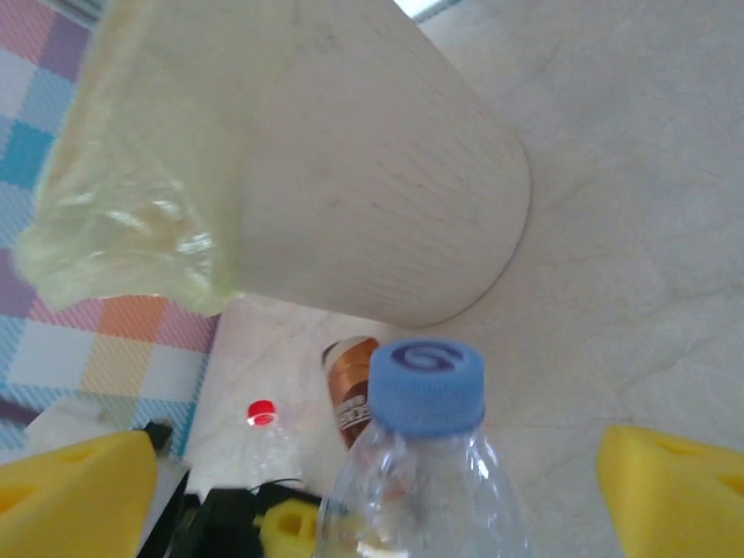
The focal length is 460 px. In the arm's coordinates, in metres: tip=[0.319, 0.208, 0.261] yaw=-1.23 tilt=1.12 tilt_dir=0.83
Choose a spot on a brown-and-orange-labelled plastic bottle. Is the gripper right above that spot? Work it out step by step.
Brown-and-orange-labelled plastic bottle: at (344, 360)
Going straight down, the gripper lands at: (692, 483)
Error right in the image ~ -0.222 m
Error up in the image ~ 0.106 m
Image right, in the arm's axes = (cos(yaw), sin(yaw)) = (cos(-1.23), sin(-1.23)) = (0.334, -0.942)
Image up, in the arm's axes = (-sin(yaw), cos(yaw)) = (0.942, 0.334)
Move = error right * image right + error up * image up = -0.222 * (0.334, -0.942) + 0.106 * (0.942, 0.334) = (0.026, 0.245) m
Target = tip + move = (0.319, 0.208) + (0.026, 0.245) = (0.345, 0.453) m
Length of the move = sqrt(0.026**2 + 0.245**2) = 0.246 m
Lined up (within 0.02 m)? 0.246 >= 0.02, so no
